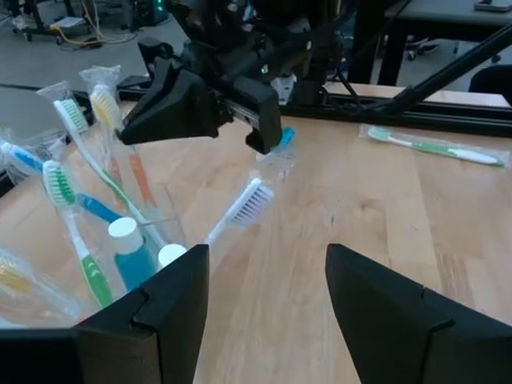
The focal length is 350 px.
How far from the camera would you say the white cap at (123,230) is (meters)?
Depth: 0.271 meters.
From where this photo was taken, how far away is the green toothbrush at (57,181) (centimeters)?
20.7 centimeters, roughly.
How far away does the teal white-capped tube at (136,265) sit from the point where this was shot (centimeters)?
Estimated at 28.7 centimeters.
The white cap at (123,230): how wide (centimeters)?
It's about 2.0 centimeters across.
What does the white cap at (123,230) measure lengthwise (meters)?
I make the white cap at (123,230) about 0.029 meters.
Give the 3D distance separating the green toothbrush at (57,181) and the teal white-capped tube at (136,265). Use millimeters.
That's roughly 107 millimeters.
